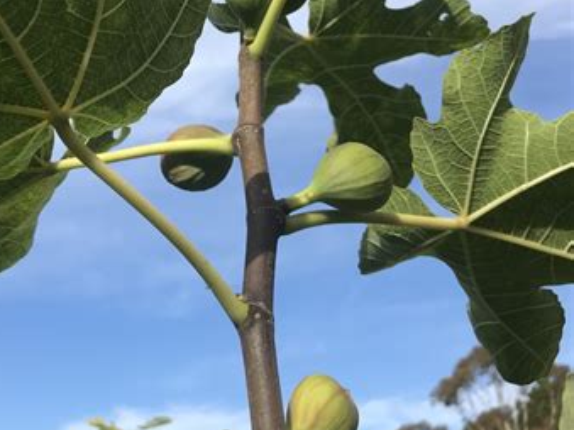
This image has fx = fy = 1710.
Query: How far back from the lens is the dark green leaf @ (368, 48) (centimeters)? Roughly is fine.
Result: About 111 centimeters.
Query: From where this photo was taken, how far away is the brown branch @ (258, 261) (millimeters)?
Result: About 797 millimeters.
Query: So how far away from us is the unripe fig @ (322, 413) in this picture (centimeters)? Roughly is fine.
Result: About 77 centimeters.
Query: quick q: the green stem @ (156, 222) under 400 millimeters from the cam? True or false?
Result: False.
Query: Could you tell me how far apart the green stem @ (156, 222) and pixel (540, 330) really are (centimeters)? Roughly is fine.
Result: About 28 centimeters.
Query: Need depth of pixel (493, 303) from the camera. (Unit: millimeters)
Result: About 958 millimeters.
